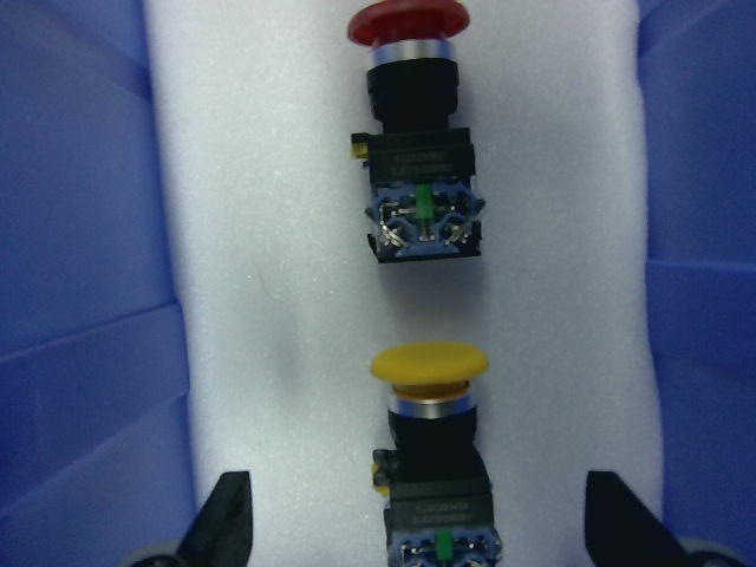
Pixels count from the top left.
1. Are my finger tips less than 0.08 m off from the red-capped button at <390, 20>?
No.
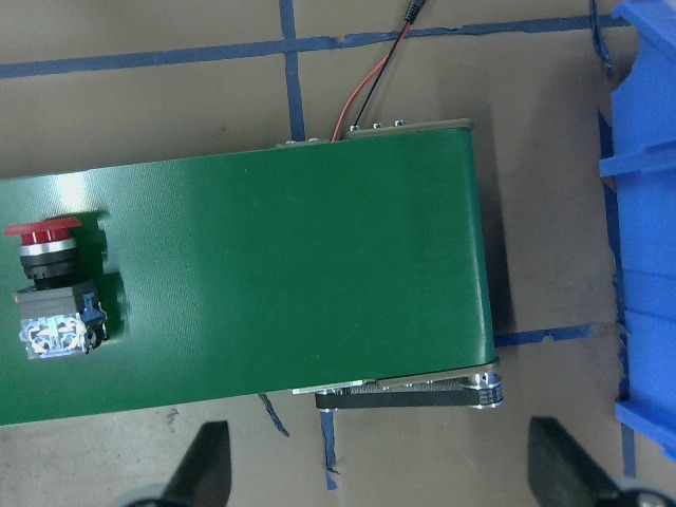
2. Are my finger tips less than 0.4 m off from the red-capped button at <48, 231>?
Yes.
